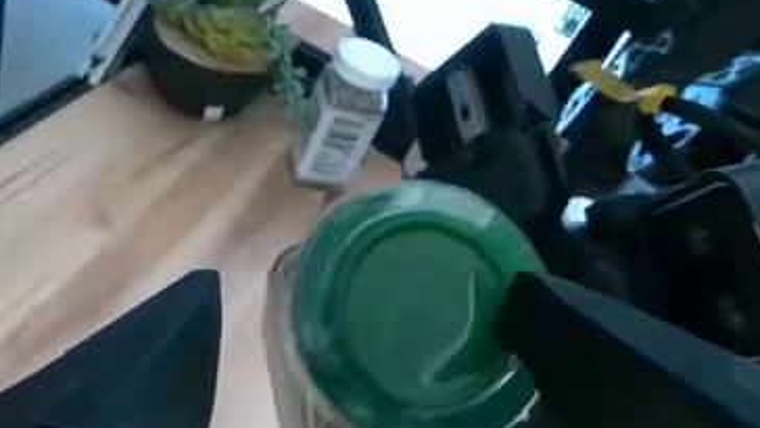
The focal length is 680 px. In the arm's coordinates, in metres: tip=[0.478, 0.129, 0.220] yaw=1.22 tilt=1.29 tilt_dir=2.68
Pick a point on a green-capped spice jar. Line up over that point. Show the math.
Green-capped spice jar: pixel (395, 374)
Going straight down, the gripper lands at: (360, 324)
Offset right in the picture ≈ 0.007 m
Offset up in the picture ≈ -0.007 m
Picture right, in the arm's axes = (cos(yaw), sin(yaw)) = (cos(1.22), sin(1.22)) = (0.344, 0.939)
Picture up, in the arm's axes = (-sin(yaw), cos(yaw)) = (-0.939, 0.344)
Move = offset right × picture right + offset up × picture up = 0.007 × (0.344, 0.939) + (-0.007) × (-0.939, 0.344) = (0.009, 0.004) m
Goal = tip + move = (0.478, 0.129) + (0.009, 0.004) = (0.487, 0.133) m
Length of the move = √(0.009² + 0.004²) = 0.010 m
Lined up already (within 0.02 m)? 0.010 < 0.02, so yes
